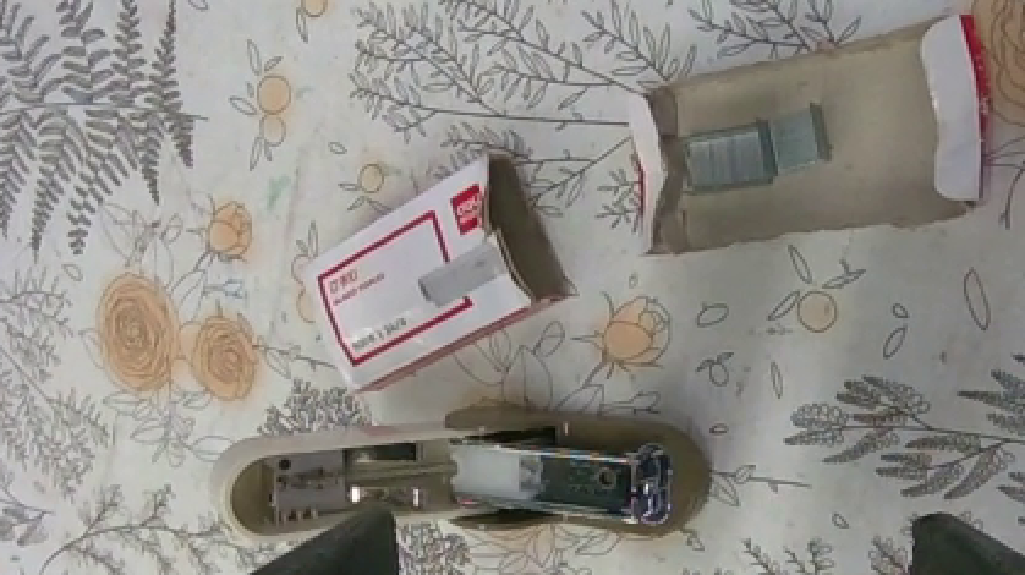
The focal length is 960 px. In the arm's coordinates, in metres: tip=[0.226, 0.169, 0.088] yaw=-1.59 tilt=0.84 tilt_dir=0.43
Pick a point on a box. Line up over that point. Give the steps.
Box: at (456, 265)
Spot straight below the gripper: (811, 452)
Gap right in the image ~ -0.086 m
Gap up in the image ~ 0.043 m
Image right, in the arm's axes = (cos(yaw), sin(yaw)) = (cos(-1.59), sin(-1.59)) = (-0.019, -1.000)
Image up, in the arm's axes = (-sin(yaw), cos(yaw)) = (1.000, -0.019)
Move = gap right * image right + gap up * image up = -0.086 * (-0.019, -1.000) + 0.043 * (1.000, -0.019) = (0.045, 0.085) m
Goal = tip + move = (0.226, 0.169) + (0.045, 0.085) = (0.271, 0.254) m
Length of the move = sqrt(0.045**2 + 0.085**2) = 0.096 m
Lined up already (within 0.02 m)? 0.096 >= 0.02, so no
